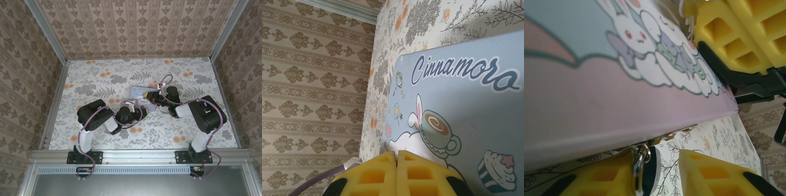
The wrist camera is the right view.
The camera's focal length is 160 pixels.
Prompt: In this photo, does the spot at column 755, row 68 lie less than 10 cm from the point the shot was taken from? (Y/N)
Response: Y

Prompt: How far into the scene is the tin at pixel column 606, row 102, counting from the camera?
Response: 2.9 cm

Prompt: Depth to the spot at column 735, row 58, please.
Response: 8.3 cm

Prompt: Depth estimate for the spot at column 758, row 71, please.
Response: 8.3 cm

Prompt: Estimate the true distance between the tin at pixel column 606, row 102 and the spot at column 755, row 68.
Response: 8.2 cm

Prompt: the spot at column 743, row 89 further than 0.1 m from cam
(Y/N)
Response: Y

